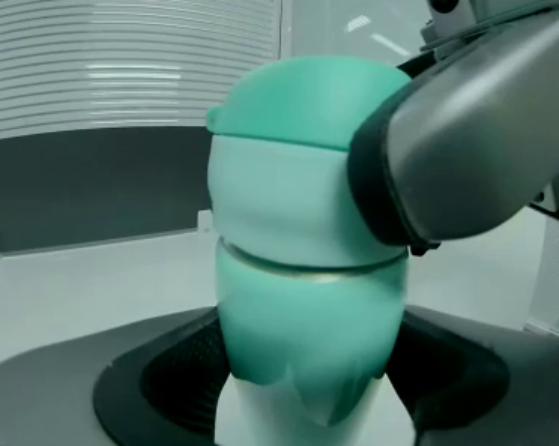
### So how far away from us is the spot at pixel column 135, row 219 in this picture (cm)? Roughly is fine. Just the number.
49

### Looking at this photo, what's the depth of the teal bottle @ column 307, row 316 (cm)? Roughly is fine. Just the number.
5

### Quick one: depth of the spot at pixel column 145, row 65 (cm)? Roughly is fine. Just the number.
41

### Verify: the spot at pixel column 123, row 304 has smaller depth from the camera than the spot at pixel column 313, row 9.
Yes.

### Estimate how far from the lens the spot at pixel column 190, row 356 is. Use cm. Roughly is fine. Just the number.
6

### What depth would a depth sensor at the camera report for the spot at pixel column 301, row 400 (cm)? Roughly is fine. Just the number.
7

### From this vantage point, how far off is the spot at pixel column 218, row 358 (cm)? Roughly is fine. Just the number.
8

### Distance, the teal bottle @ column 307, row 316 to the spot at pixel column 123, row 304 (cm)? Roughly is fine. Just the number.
36

